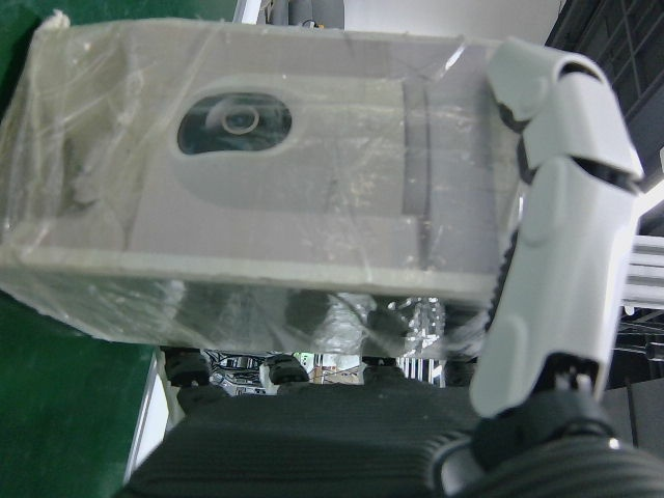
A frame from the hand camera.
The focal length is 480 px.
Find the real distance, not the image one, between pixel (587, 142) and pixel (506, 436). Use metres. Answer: 0.067
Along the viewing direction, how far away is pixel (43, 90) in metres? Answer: 0.137
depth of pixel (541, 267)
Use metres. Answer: 0.101
